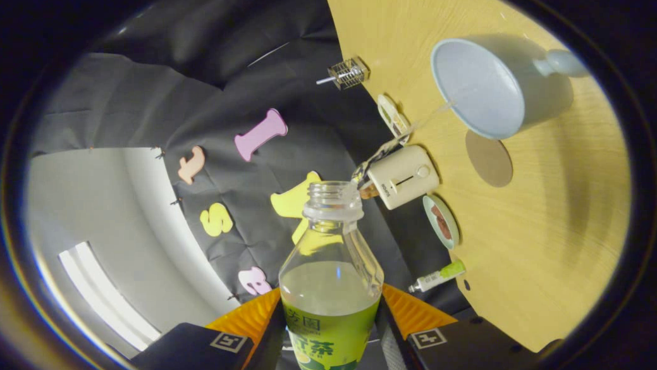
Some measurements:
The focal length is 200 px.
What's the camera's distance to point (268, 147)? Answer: About 87.5 cm
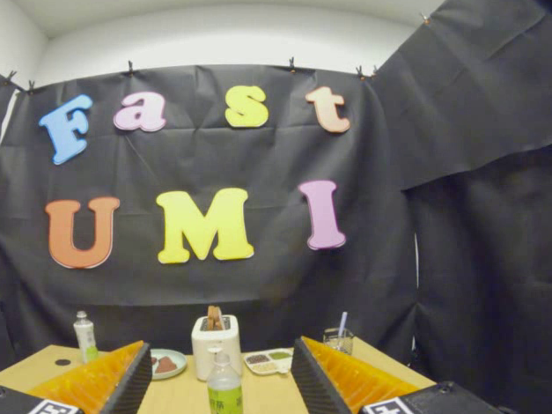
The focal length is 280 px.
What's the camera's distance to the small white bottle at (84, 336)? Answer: About 56.1 cm
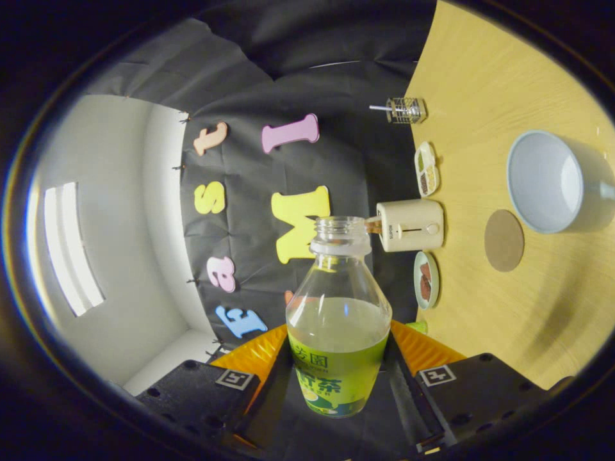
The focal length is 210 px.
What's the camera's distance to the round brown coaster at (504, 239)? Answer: About 20.8 cm
